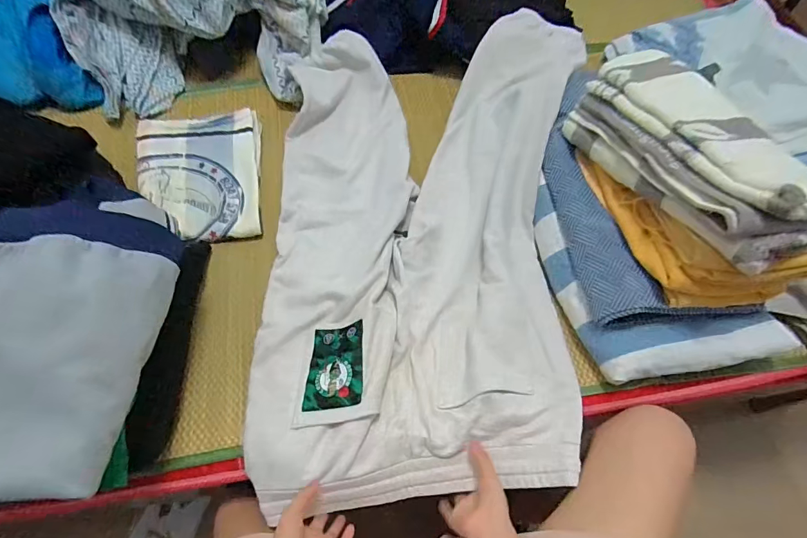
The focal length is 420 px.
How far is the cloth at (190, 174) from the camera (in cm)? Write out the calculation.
Edge pixels: (211, 115), (211, 242)
True size ≈ 21.9 cm
Size in the image = 242 - 115 = 127 px
Distance = focal length * true size / size in the image = 420 * 21.9 / 127 = 72.4 cm
